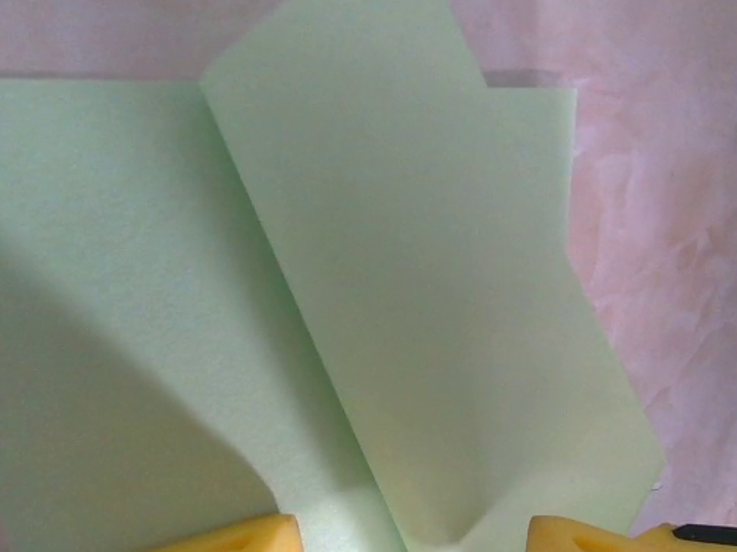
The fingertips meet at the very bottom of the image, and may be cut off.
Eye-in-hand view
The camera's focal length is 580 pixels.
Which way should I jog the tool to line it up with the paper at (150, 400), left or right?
left
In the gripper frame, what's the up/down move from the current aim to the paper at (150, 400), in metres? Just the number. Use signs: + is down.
-0.031
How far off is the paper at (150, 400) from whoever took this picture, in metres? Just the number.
0.074
